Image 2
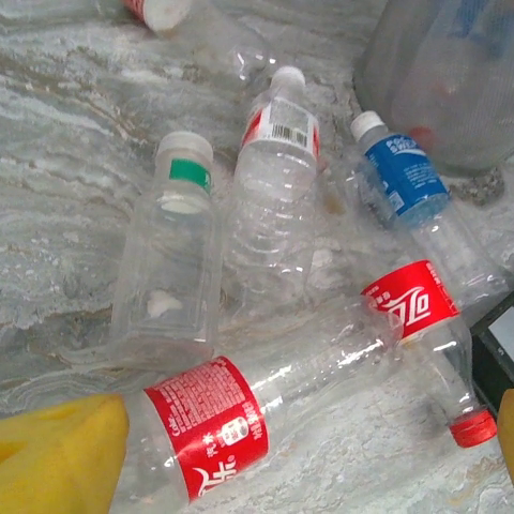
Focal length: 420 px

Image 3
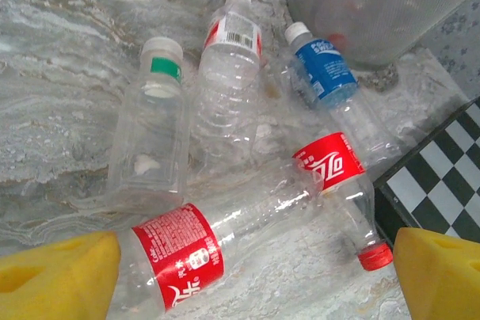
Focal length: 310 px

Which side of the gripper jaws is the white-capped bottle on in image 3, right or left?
left
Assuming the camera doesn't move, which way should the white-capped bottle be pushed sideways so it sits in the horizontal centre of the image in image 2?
right
